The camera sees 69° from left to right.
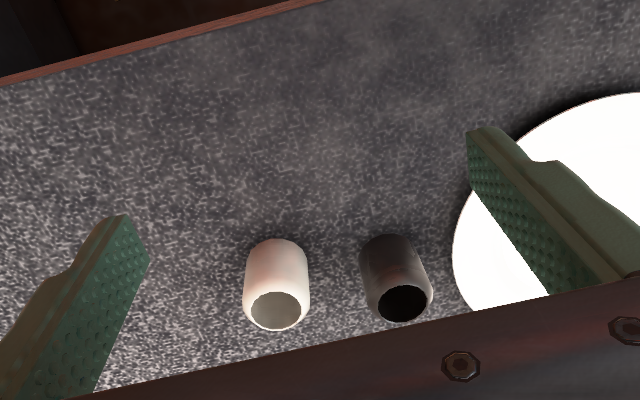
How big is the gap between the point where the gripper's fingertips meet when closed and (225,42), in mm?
223

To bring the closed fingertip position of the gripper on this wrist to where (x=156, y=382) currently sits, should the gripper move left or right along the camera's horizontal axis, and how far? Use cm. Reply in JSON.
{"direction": "left", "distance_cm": 1.7}

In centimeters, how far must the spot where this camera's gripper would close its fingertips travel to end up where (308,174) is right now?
23.9

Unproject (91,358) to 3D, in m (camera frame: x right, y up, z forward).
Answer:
(-0.057, -0.040, 0.116)

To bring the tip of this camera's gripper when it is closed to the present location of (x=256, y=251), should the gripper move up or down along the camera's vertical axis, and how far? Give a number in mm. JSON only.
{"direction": "down", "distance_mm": 45}

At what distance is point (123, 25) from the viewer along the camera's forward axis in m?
1.025

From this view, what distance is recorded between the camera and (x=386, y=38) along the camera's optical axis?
341mm

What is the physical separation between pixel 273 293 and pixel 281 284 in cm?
7.0

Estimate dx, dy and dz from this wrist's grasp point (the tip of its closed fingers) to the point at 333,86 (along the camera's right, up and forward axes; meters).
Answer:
(0.017, 0.087, 0.203)

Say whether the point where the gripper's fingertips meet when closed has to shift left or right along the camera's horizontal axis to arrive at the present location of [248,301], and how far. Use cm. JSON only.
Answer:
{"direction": "left", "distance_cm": 5.0}

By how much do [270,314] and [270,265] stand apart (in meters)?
0.053

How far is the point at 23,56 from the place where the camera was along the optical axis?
0.830 m

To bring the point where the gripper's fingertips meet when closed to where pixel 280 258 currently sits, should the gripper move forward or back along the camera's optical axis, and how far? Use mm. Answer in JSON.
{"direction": "forward", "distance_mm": 235}

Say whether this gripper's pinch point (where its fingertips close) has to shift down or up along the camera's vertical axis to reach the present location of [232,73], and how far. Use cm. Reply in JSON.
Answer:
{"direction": "up", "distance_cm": 9.4}

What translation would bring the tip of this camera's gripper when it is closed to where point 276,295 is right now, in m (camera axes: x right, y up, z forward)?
(-0.033, -0.088, 0.274)

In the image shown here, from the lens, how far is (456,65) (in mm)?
354

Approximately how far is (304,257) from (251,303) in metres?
0.071

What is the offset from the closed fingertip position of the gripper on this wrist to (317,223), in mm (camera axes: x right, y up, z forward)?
(5, -21, 262)

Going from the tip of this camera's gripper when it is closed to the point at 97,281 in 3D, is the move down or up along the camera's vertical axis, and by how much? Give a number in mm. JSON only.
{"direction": "down", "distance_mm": 23}

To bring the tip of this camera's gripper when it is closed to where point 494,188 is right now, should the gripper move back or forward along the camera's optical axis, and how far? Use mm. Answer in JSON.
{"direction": "back", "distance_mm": 27}
